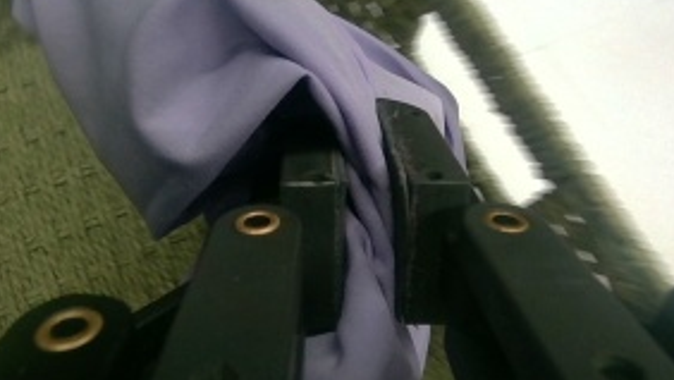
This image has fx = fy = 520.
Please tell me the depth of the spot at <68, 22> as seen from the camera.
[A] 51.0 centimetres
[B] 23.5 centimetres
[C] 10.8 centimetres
C

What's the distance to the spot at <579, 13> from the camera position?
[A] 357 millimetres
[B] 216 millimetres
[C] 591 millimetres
A

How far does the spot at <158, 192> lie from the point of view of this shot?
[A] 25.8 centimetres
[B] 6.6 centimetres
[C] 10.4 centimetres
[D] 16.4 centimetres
C

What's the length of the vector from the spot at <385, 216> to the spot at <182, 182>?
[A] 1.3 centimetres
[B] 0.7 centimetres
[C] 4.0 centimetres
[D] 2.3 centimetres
C

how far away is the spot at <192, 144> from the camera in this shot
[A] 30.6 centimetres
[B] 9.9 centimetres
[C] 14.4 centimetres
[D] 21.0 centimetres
B

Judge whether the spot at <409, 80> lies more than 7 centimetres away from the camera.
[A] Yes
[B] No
A

